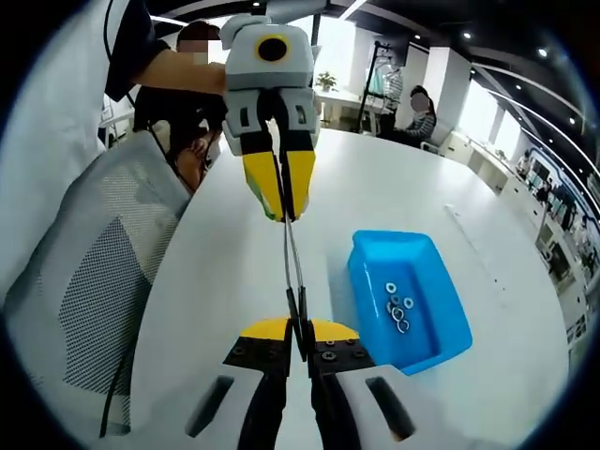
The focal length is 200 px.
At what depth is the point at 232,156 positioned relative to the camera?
0.452 m

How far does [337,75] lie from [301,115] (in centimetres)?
375.2

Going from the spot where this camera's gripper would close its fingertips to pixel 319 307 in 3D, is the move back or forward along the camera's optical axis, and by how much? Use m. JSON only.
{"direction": "forward", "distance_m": 0.085}

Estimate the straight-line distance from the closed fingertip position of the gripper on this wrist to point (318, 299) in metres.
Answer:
0.096

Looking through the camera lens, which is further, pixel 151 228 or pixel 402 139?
pixel 402 139

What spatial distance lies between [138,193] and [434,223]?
545 mm

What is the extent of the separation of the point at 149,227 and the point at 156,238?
21mm

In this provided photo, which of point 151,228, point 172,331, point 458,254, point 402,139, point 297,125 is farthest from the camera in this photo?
point 402,139

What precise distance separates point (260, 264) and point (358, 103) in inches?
87.77

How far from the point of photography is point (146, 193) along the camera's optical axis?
0.783 ft

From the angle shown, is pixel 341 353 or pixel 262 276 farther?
pixel 262 276

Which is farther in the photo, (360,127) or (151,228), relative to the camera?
(360,127)

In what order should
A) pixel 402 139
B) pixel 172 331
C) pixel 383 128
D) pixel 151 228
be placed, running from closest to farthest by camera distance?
1. pixel 172 331
2. pixel 151 228
3. pixel 402 139
4. pixel 383 128

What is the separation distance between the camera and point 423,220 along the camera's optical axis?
1.156 ft

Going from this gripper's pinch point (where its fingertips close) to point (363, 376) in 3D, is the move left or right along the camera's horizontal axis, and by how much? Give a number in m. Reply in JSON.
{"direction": "right", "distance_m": 0.018}

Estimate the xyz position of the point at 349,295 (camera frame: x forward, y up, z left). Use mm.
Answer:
(225, -79, -57)

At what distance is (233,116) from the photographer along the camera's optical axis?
0.134 m

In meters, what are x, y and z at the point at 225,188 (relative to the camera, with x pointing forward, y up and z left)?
(0.350, 0.078, 0.144)

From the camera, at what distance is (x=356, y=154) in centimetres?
54.4

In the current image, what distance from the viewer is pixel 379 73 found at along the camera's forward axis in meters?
1.294

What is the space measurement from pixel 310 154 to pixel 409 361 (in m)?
0.234

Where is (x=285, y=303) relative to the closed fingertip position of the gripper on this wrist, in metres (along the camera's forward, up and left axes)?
(0.085, -0.019, 0.022)

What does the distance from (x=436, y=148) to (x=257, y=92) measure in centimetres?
230.1

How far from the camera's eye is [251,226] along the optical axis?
0.946 feet

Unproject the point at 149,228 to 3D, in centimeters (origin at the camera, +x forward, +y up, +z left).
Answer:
(23.8, 0.3, 23.3)

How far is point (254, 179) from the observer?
4.82 inches

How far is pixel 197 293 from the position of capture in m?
0.200
